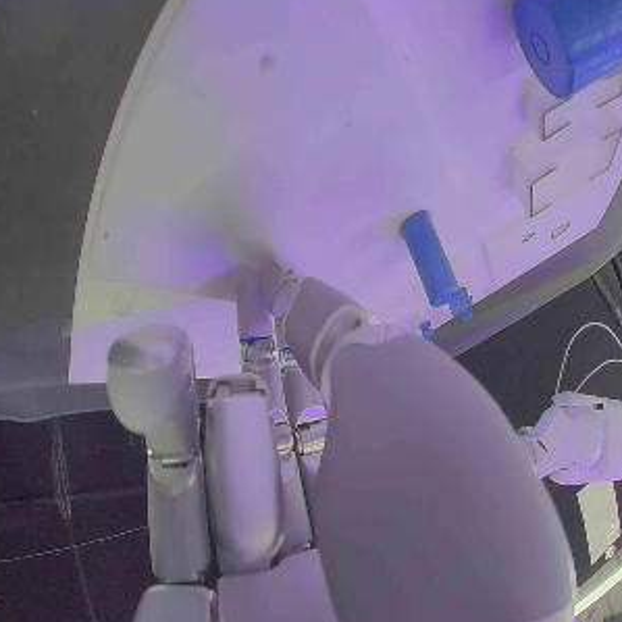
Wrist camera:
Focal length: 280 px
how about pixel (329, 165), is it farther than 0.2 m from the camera no
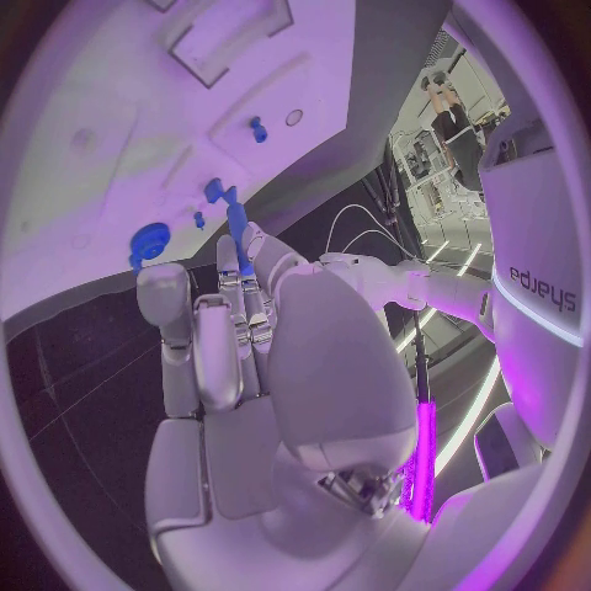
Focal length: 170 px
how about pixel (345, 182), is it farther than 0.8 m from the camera no
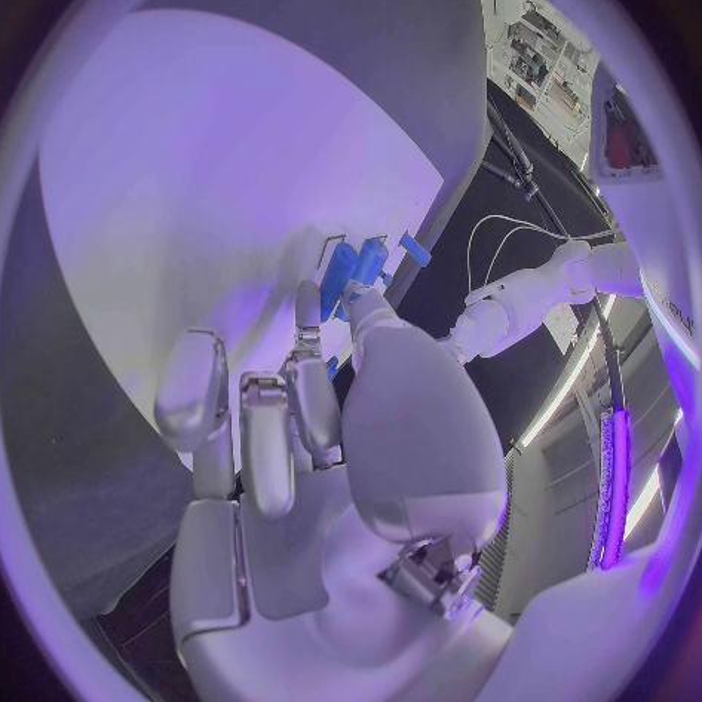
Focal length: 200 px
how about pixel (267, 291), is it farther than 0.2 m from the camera no
